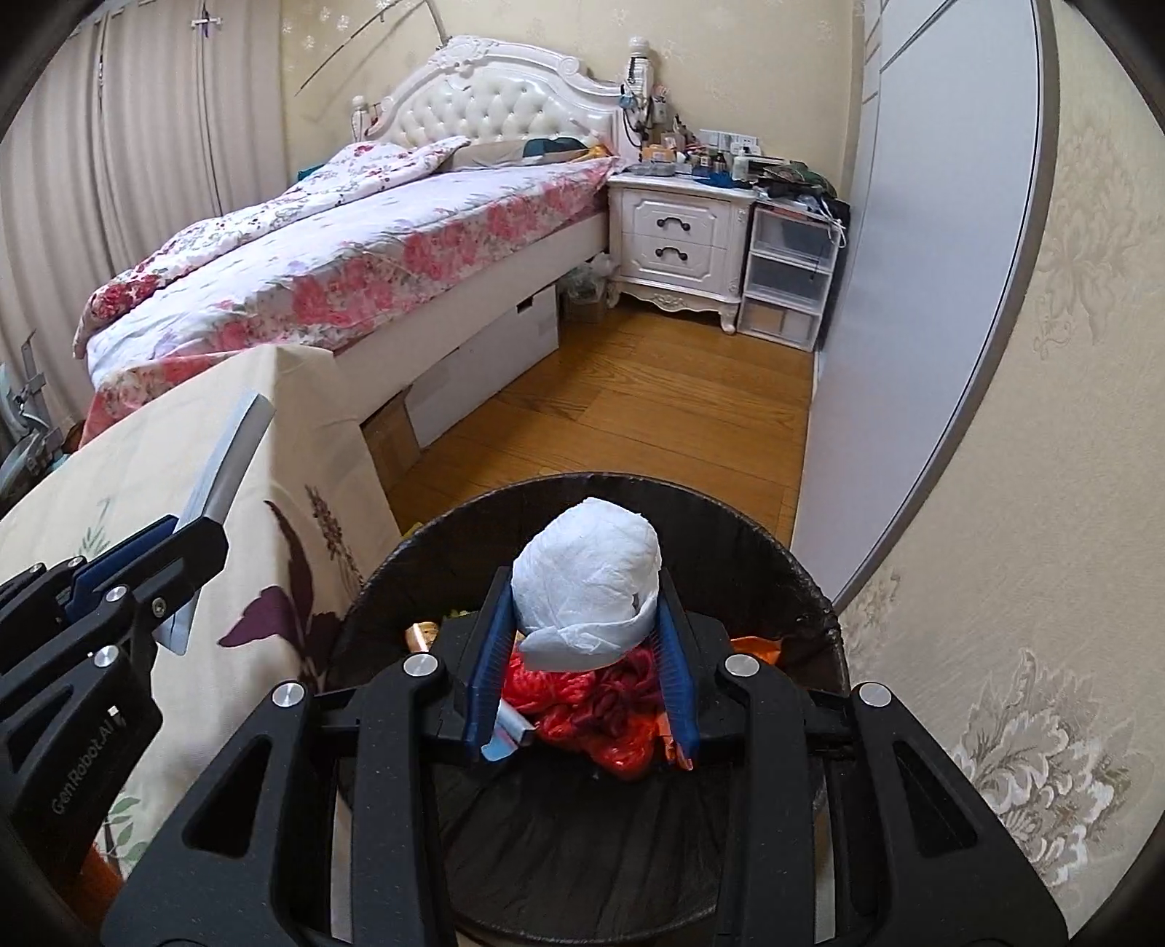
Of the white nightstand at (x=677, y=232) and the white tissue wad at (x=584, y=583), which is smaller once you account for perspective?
the white tissue wad
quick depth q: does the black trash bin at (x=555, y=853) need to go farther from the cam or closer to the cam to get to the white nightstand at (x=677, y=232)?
farther
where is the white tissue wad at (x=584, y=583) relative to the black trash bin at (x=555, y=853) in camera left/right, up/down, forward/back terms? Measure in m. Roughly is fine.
right 0.01 metres, then up 0.16 metres, then back 0.06 metres
